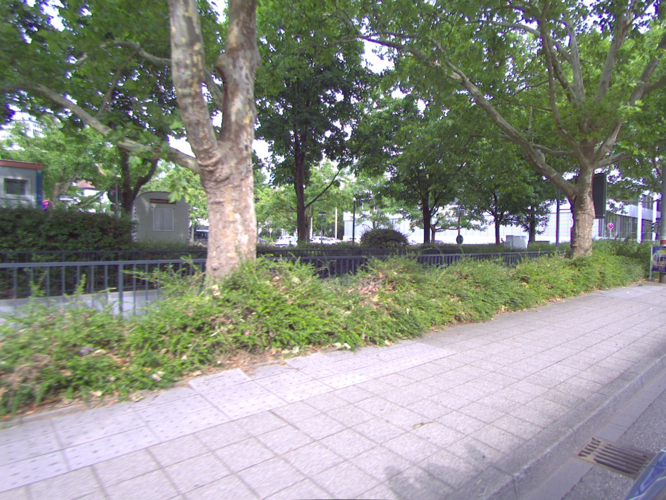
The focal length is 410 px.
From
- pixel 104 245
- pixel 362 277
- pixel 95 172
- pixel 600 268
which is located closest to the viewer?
pixel 362 277

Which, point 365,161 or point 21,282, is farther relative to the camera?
point 365,161

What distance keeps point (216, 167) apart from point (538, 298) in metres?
7.07

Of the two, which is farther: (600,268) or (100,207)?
(600,268)

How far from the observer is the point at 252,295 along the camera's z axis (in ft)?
15.0

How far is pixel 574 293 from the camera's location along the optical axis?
1014cm

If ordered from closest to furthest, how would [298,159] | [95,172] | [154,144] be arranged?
1. [154,144]
2. [298,159]
3. [95,172]

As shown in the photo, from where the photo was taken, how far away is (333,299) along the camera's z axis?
19.5 feet

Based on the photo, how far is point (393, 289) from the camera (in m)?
6.39

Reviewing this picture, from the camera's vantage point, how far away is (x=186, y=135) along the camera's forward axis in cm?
452

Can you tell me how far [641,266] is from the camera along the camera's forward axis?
14.1 meters

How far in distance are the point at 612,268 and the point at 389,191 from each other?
14.3 m

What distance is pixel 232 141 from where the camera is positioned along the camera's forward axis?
15.8 feet

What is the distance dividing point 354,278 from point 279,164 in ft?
53.9

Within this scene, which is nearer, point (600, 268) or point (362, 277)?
point (362, 277)

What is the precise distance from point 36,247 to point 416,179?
1768 centimetres

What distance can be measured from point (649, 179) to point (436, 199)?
1759 centimetres

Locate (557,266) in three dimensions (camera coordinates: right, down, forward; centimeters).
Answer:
(534, 39, 973)

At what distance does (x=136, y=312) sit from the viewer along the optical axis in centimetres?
478

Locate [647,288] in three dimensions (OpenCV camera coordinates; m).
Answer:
(8.98, 1.06, 11.58)

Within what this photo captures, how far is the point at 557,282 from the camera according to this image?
9426mm

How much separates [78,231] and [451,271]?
820 cm

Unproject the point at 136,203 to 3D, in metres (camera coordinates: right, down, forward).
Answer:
(-7.48, -1.69, 15.95)
